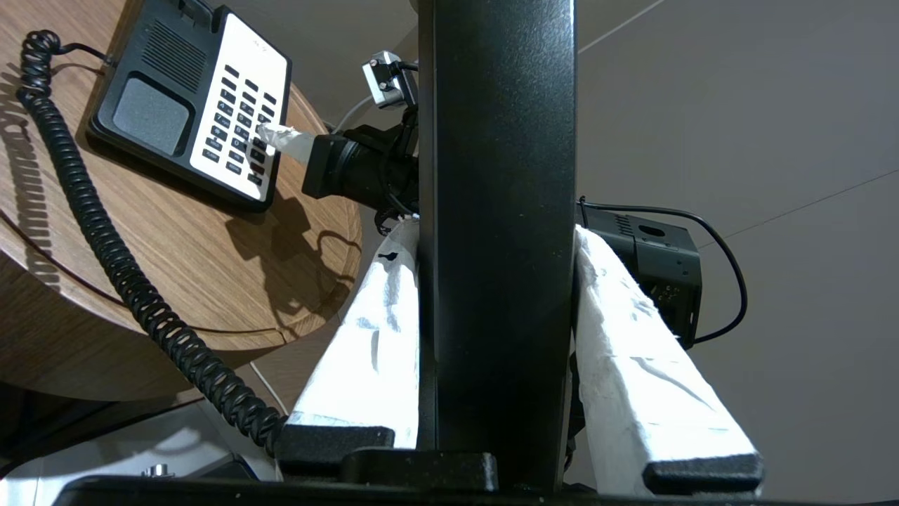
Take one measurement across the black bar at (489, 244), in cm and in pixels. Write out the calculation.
True size ≈ 3.7 cm
Opposite edges: (420, 244), (572, 244)
Size in pixels = 572 - 420 = 152 px
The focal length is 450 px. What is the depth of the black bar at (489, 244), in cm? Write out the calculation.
Distance from the camera = focal length · true size / size in pixels = 450 · 3.7 / 152 = 11.0 cm
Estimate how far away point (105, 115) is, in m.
0.34
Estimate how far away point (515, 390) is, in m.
0.11
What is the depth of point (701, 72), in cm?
94.7
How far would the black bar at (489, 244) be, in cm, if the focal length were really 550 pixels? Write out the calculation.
Distance from the camera = focal length · true size / size in pixels = 550 · 3.7 / 152 = 13.4 cm
